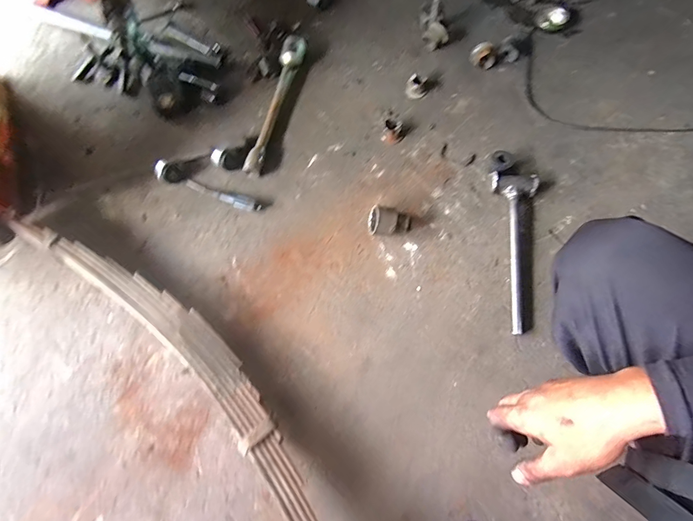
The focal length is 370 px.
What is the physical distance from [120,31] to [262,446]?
854 millimetres

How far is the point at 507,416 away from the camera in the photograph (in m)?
0.413

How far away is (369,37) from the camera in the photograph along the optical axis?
3.372ft

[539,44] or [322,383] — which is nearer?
[322,383]

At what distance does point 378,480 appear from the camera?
669mm

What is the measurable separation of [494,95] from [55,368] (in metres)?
1.200

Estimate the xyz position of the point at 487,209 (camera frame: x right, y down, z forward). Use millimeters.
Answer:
(320, -114, 830)

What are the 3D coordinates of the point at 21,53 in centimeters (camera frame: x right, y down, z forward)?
(-93.0, -59.2, 104.8)

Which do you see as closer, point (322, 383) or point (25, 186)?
point (322, 383)

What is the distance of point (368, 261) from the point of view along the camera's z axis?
80.2 cm

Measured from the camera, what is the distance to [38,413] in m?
0.736

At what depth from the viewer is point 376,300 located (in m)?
0.767

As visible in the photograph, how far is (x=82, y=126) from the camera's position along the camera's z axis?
964 millimetres

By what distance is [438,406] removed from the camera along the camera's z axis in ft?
2.293

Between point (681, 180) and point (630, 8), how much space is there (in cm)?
62.9

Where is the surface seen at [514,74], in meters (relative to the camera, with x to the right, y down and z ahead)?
(0.443, -0.488, 0.964)

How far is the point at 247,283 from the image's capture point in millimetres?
801

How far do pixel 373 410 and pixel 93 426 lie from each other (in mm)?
555

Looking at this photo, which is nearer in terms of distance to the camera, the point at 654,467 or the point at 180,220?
the point at 654,467

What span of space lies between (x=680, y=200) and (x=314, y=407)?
3.067 feet

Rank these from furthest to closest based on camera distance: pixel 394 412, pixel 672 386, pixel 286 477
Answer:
pixel 394 412, pixel 286 477, pixel 672 386

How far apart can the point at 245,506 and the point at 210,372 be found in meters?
0.248

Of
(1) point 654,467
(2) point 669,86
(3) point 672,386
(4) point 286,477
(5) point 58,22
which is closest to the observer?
(3) point 672,386
